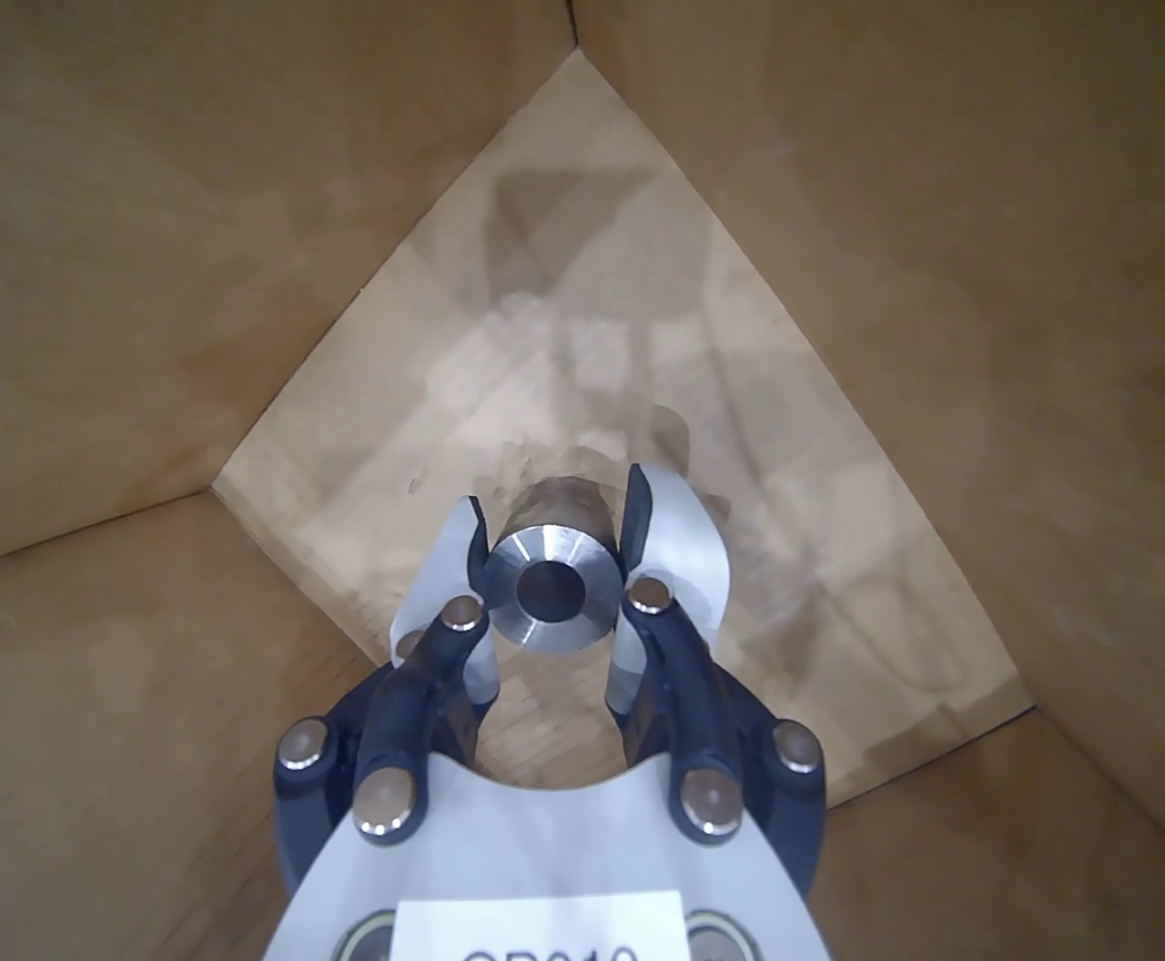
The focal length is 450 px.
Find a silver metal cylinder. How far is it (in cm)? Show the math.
Pixel: (552, 569)
Edge pixels: (486, 565), (618, 565)
Size in the image = 618 - 486 = 132 px
Real size ≈ 3.3 cm
Distance = focal length · real size / size in the image = 450 · 3.3 / 132 = 11.2 cm
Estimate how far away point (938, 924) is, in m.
0.132
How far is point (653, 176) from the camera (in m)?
0.132
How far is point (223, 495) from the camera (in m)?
0.196
